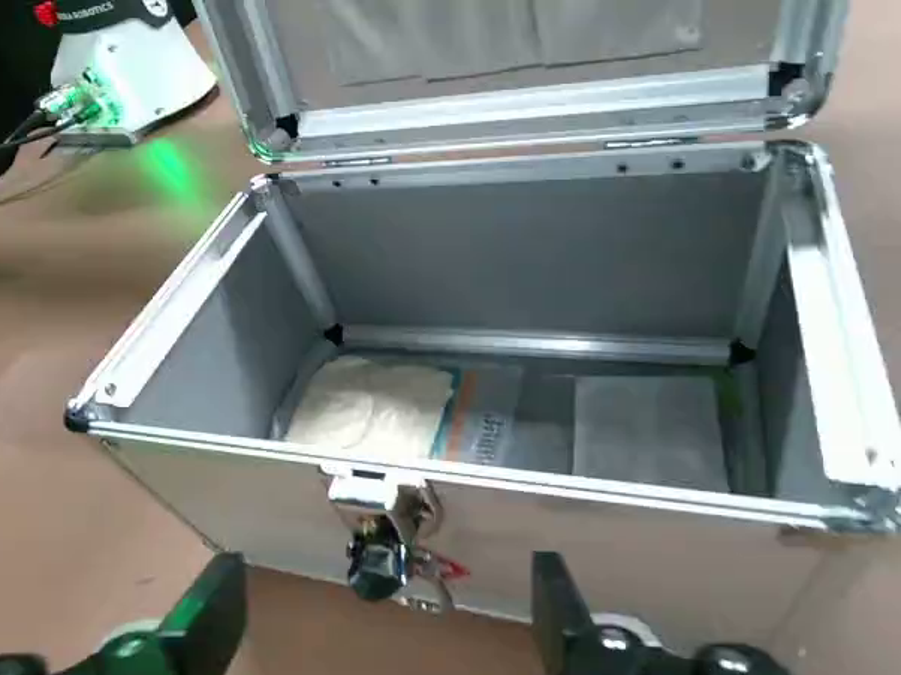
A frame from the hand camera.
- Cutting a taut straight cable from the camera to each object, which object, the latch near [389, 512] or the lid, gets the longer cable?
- The lid.
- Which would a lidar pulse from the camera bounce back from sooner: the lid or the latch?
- The latch.
